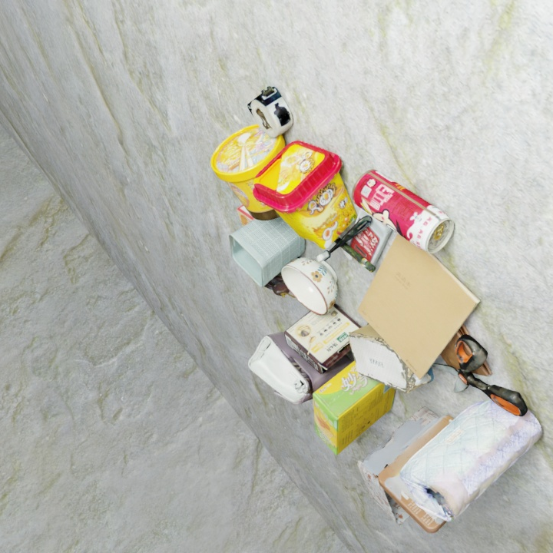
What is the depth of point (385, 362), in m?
1.167
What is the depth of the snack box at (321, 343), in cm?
132.3
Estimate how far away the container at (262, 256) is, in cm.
126.5
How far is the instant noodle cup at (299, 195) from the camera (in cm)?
102.7
